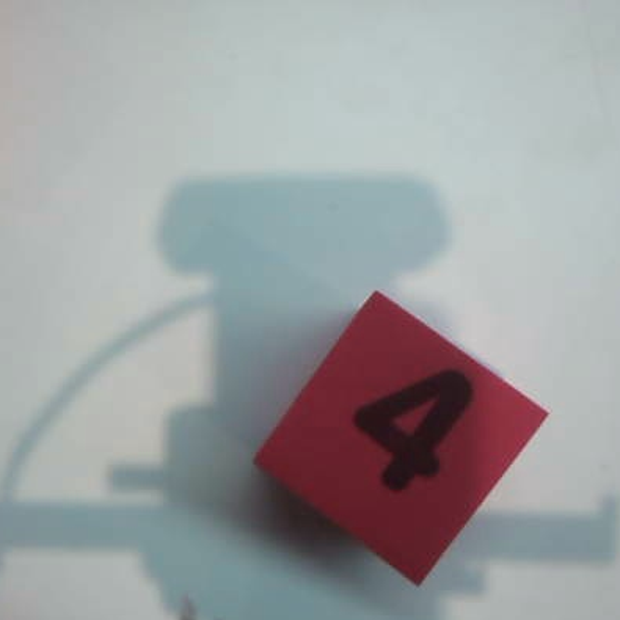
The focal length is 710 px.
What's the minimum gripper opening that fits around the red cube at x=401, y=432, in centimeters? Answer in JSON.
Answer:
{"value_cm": 4.9}
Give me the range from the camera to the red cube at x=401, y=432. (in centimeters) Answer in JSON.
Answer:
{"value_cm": 16.9}
